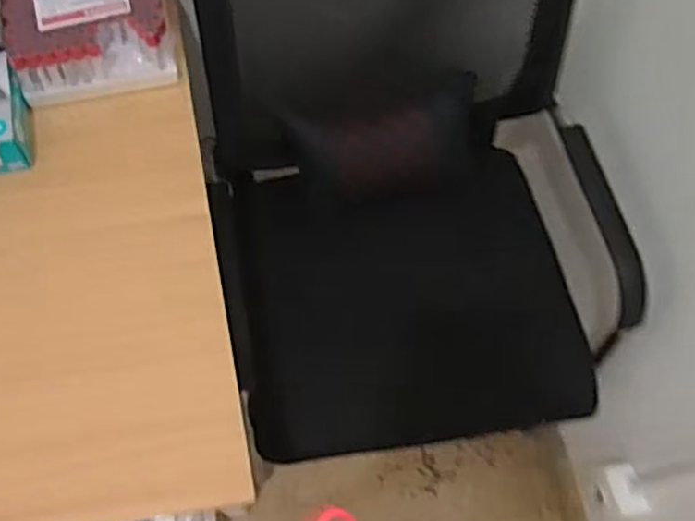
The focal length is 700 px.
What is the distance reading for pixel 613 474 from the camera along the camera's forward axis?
1041 millimetres

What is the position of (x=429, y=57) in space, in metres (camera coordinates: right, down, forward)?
(0.096, -0.252, 0.950)

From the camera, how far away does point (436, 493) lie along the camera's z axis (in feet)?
4.246

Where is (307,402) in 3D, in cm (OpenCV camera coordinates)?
(-5.8, 19.6, 94.4)

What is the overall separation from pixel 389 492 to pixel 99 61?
909 millimetres

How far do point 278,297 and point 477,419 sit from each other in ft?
1.067

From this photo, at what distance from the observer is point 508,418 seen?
994mm

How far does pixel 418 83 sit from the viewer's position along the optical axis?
3.176 feet

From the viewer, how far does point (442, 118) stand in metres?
0.993

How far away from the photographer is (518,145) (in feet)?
4.033

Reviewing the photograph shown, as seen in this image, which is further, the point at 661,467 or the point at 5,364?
the point at 661,467

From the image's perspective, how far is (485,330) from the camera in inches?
39.90

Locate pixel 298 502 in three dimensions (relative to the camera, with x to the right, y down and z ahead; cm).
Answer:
(-9.1, 44.1, 123.9)

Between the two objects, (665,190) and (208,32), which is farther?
(665,190)

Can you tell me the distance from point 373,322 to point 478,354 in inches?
6.03

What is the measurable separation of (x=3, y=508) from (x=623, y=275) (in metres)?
0.775

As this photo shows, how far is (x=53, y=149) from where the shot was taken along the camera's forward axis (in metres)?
0.758

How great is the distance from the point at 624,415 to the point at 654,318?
0.505 ft

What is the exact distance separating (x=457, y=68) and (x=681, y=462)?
593 millimetres

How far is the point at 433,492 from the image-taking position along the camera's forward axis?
1.294 m
